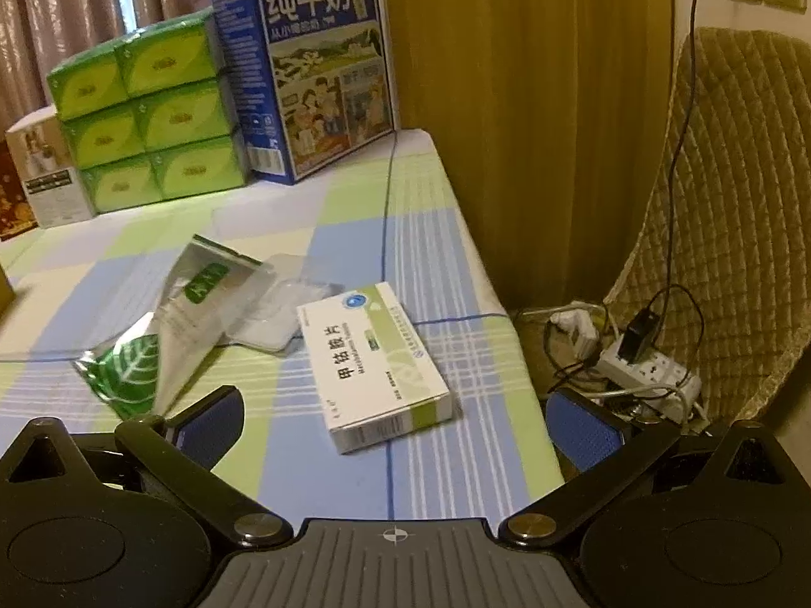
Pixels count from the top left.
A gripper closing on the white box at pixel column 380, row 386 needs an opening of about 6.8 centimetres.
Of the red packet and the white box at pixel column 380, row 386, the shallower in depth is the white box.
